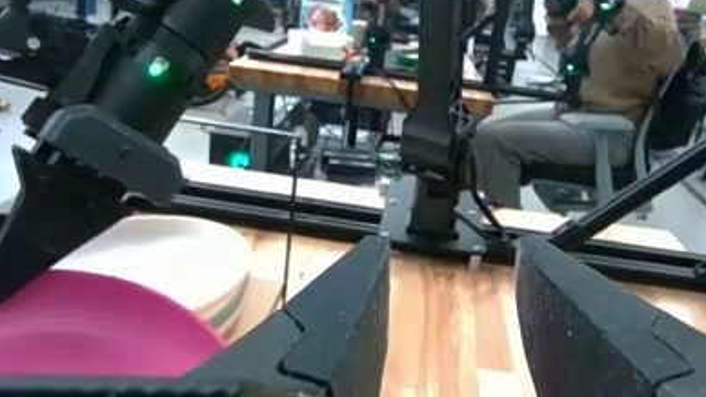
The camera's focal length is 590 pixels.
Direction to move the gripper sideways, away from the white plate @ (179, 255): right.
The pale pink plate @ (86, 323) is out of line with the gripper, and to fix that it must be moved in the image to the right.
Vertical direction in the photo, the white plate @ (179, 255) to the pale pink plate @ (86, 323): down.
